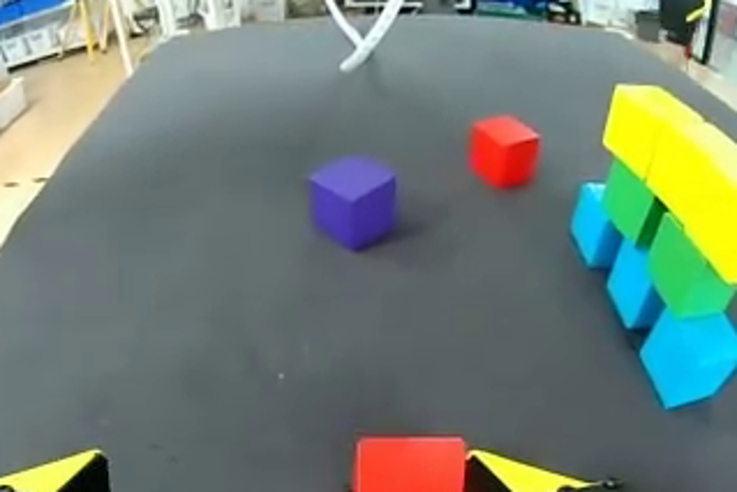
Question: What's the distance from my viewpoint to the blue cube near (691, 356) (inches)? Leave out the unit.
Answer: 5.3

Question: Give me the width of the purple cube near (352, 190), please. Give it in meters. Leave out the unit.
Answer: 0.040

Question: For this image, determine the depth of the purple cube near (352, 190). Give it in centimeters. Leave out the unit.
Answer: 21.6

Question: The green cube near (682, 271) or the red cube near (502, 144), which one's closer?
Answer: green cube

